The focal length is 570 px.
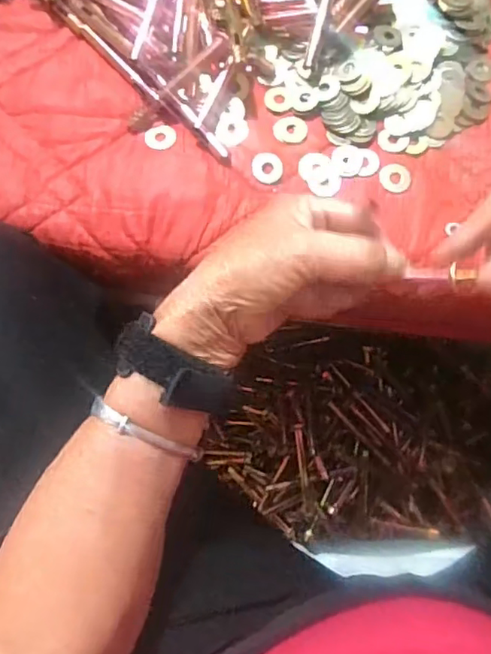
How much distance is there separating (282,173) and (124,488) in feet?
0.75

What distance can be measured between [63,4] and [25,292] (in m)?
0.22

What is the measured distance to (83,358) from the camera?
389 mm

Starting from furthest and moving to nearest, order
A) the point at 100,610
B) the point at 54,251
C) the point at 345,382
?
the point at 345,382
the point at 54,251
the point at 100,610

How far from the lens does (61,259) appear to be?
1.241 ft

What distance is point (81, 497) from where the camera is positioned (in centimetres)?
29.6

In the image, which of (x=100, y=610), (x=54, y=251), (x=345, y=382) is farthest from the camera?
(x=345, y=382)

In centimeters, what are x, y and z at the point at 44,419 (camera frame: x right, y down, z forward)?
(-12.6, 5.7, 36.5)

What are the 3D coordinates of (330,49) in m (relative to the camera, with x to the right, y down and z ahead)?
(0.063, -0.206, 0.402)

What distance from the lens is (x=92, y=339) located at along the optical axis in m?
0.39

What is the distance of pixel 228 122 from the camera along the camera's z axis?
39.6 centimetres

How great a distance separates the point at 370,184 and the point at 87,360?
0.757 ft

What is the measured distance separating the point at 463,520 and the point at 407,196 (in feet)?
1.71

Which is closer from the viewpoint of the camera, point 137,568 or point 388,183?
point 137,568

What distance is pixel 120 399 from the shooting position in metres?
0.30

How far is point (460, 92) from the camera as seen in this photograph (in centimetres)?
39.2

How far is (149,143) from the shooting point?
0.39 m

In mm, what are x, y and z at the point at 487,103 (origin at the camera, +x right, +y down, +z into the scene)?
(178, -165, 398)

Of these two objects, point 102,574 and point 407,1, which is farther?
point 407,1

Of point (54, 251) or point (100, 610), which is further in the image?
point (54, 251)

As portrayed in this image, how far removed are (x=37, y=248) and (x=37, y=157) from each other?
73 mm

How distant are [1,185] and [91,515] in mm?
230

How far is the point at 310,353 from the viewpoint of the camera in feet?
2.25
